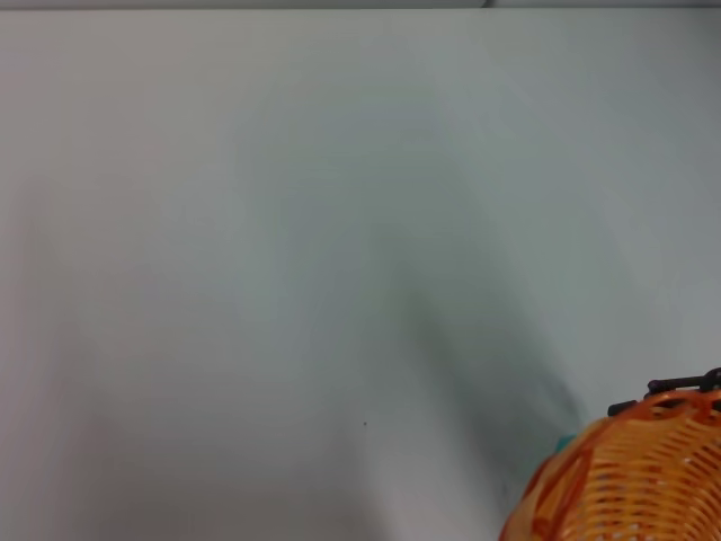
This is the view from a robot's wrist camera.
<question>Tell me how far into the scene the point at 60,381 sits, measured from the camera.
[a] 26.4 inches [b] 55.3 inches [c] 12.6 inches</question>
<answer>c</answer>
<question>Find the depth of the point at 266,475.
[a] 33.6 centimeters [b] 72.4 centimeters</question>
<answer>a</answer>
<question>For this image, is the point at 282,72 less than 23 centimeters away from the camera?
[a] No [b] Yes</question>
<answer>a</answer>
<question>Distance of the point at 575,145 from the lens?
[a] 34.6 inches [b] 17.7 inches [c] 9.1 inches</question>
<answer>b</answer>
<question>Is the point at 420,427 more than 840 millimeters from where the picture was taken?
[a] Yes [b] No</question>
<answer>b</answer>
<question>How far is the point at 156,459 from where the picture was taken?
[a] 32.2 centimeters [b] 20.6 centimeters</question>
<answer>a</answer>
